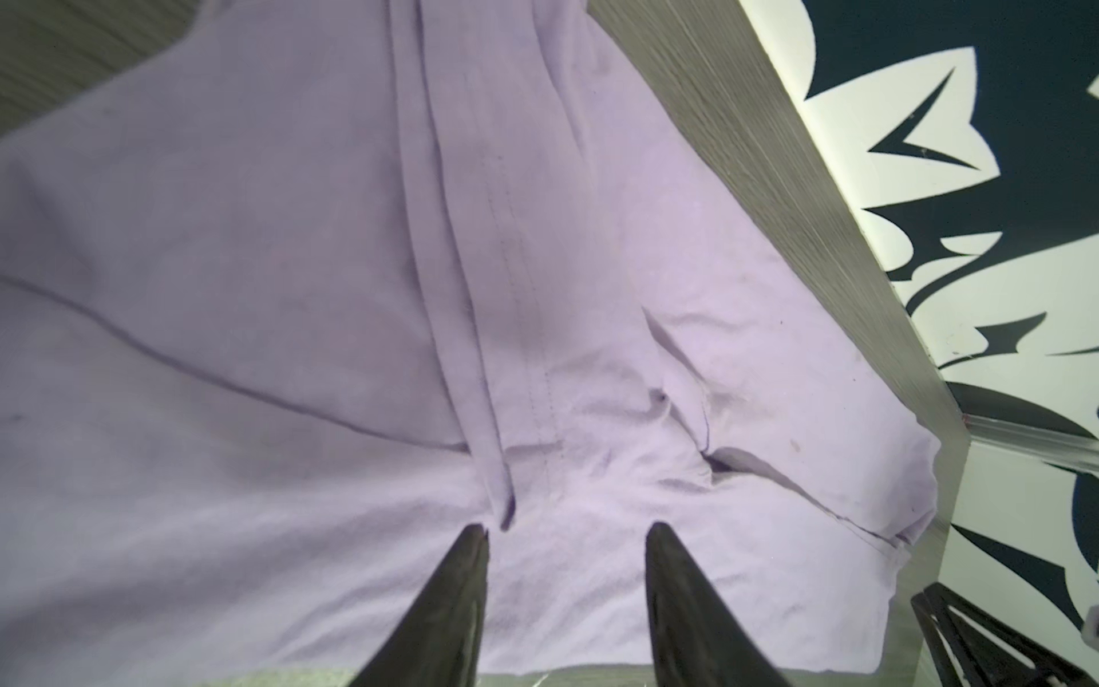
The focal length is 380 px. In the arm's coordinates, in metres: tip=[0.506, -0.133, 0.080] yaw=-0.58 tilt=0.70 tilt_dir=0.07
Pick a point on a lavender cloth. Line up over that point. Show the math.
Lavender cloth: pixel (395, 294)
Spot straight below the gripper: (468, 466)
Offset right in the image ≈ -0.024 m
Offset up in the image ≈ 0.059 m
Image right, in the arm's axes = (cos(yaw), sin(yaw)) = (cos(-0.58), sin(-0.58)) = (0.836, -0.548)
Image up, in the arm's axes = (-sin(yaw), cos(yaw)) = (0.548, 0.836)
Move = offset right · image right + offset up · image up = -0.024 · (0.836, -0.548) + 0.059 · (0.548, 0.836) = (0.012, 0.062) m
Goal = tip + move = (0.506, -0.133) + (0.012, 0.062) = (0.518, -0.071) m
Distance to move = √(0.012² + 0.062²) = 0.063 m
Already lined up (within 0.02 m)? 0.063 ≥ 0.02, so no
